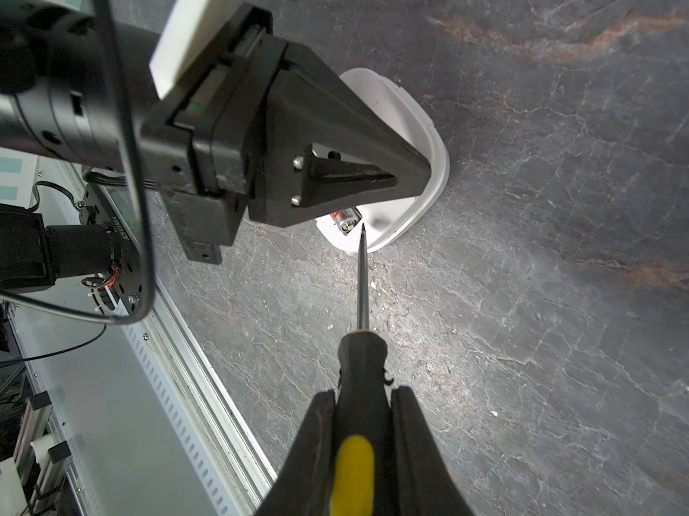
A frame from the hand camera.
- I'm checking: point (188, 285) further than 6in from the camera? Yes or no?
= Yes.
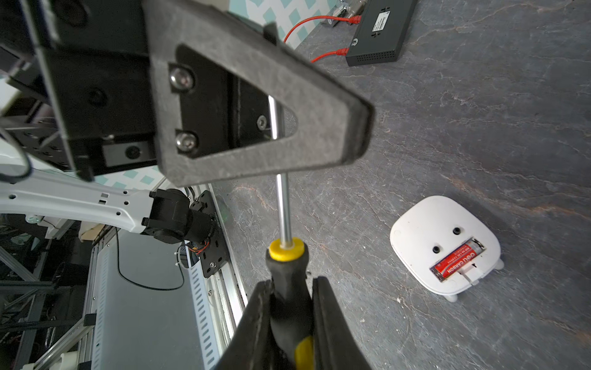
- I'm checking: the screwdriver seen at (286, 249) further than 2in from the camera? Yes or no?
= Yes.
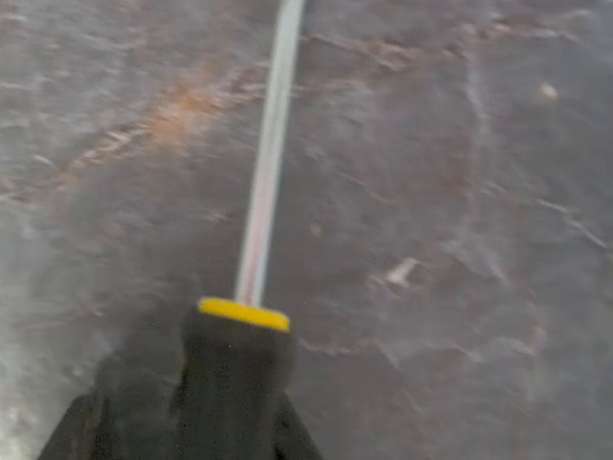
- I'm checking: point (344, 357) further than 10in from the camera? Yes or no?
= No.
